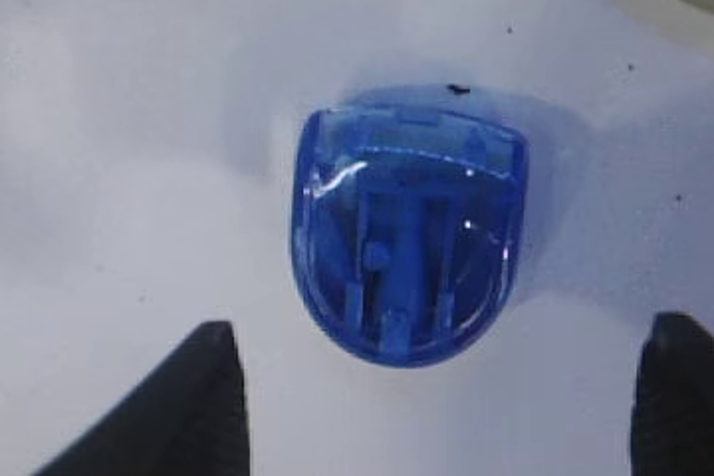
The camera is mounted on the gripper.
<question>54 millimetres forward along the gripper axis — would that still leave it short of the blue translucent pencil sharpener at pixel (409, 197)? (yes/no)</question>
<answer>No</answer>
